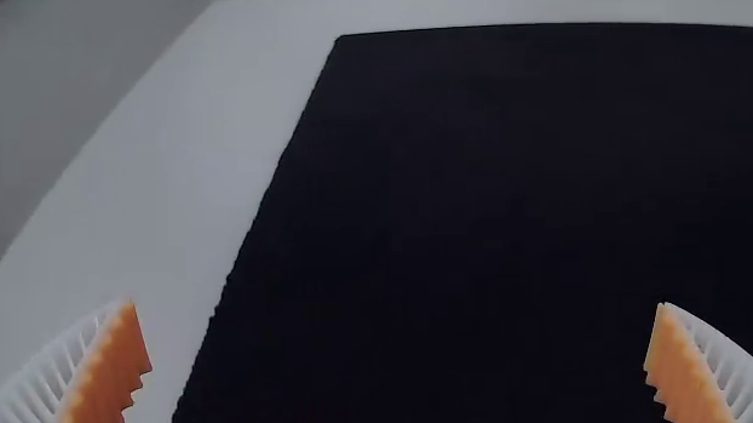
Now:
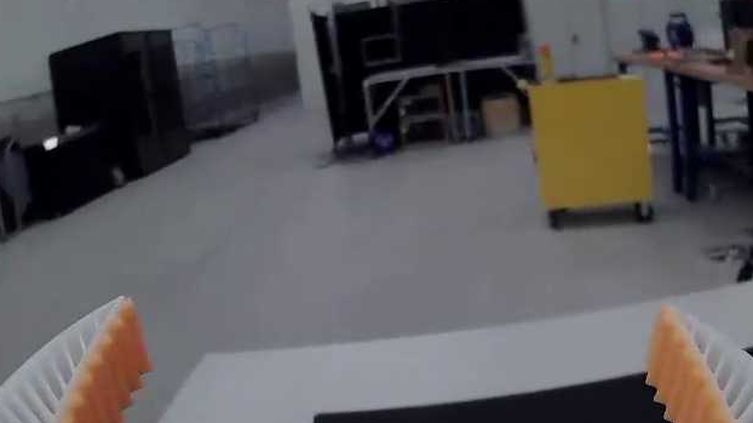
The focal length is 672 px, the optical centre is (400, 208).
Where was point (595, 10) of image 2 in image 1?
out of view
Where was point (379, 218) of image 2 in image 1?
out of view
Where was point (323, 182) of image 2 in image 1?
out of view
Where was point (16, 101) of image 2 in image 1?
out of view
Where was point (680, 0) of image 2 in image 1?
out of view
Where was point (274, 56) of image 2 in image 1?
out of view
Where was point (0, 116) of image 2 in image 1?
out of view
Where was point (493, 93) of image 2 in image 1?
out of view
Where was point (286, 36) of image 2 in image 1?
out of view
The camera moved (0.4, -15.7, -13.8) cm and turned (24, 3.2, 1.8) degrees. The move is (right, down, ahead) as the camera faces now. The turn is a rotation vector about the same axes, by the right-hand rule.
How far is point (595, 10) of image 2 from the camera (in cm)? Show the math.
Match in image 1: out of view, so can't triangulate
Estimated depth ~ 616.4 cm
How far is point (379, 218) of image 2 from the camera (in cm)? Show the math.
Match in image 1: out of view, so can't triangulate
Estimated depth ~ 479.1 cm
